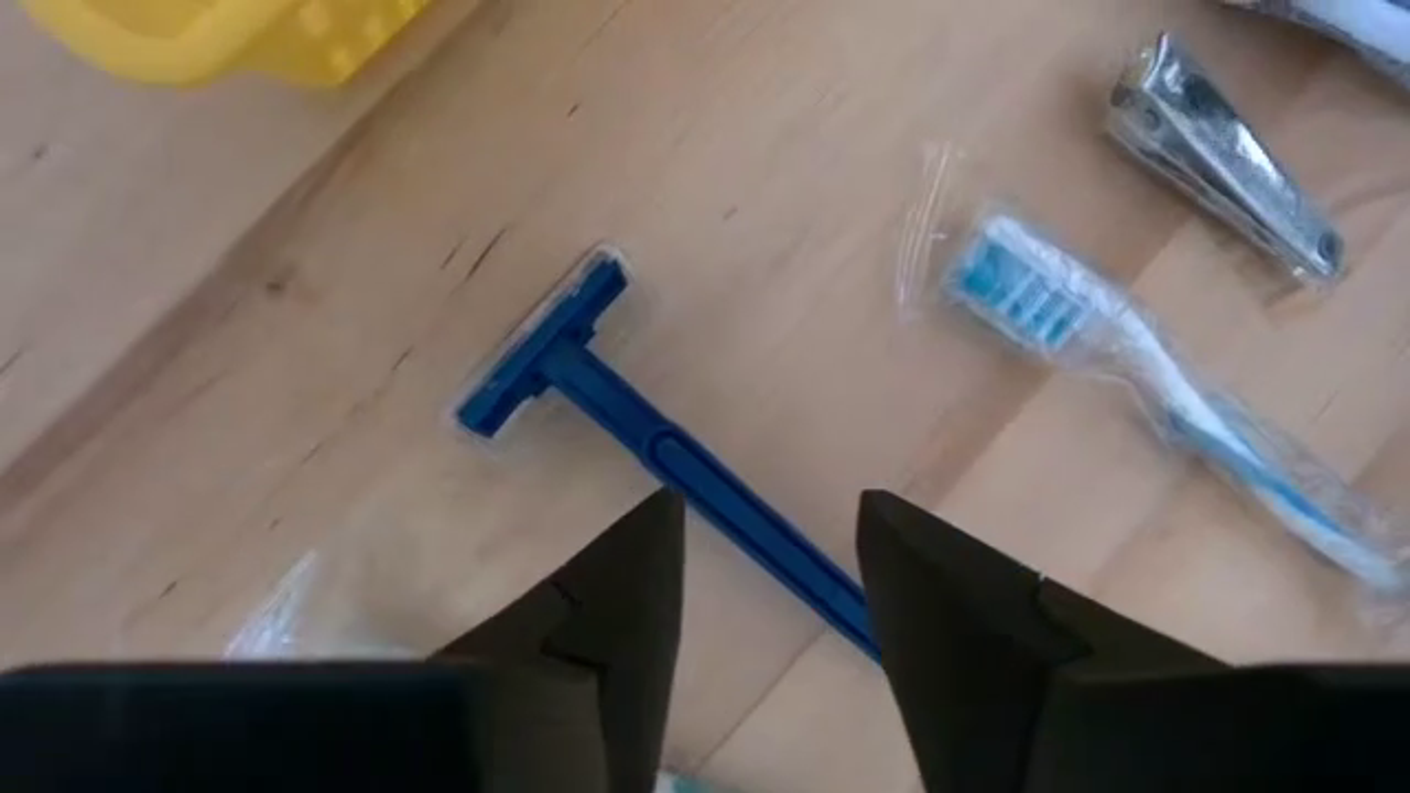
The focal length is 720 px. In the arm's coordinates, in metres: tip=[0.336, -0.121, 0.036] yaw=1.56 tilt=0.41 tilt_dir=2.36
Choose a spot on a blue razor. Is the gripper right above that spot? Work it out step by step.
Blue razor: pixel (659, 450)
Going straight down, the gripper lands at: (719, 493)
Gap right in the picture ~ -0.011 m
Gap up in the picture ~ 0.009 m
Picture right, in the arm's axes = (cos(yaw), sin(yaw)) = (cos(1.56), sin(1.56)) = (0.011, 1.000)
Picture up, in the arm's axes = (-sin(yaw), cos(yaw)) = (-1.000, 0.011)
Move = gap right * picture right + gap up * picture up = -0.011 * (0.011, 1.000) + 0.009 * (-1.000, 0.011) = (-0.009, -0.011) m
Goal = tip + move = (0.336, -0.121) + (-0.009, -0.011) = (0.327, -0.132) m
Length of the move = sqrt((-0.009)**2 + (-0.011)**2) = 0.014 m
Lined up (within 0.02 m)? 0.014 < 0.02, so yes
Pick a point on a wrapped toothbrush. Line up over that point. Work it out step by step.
Wrapped toothbrush: pixel (1146, 377)
Going straight down, the gripper lands at: (719, 493)
Gap right in the picture ~ 0.107 m
Gap up in the picture ~ 0.021 m
Picture right, in the arm's axes = (cos(yaw), sin(yaw)) = (cos(1.56), sin(1.56)) = (0.011, 1.000)
Picture up, in the arm's axes = (-sin(yaw), cos(yaw)) = (-1.000, 0.011)
Move = gap right * picture right + gap up * picture up = 0.107 * (0.011, 1.000) + 0.021 * (-1.000, 0.011) = (-0.020, 0.107) m
Goal = tip + move = (0.336, -0.121) + (-0.020, 0.107) = (0.316, -0.014) m
Length of the move = sqrt((-0.020)**2 + 0.107**2) = 0.109 m
Lined up before the move (within 0.02 m)? 0.109 >= 0.02, so no
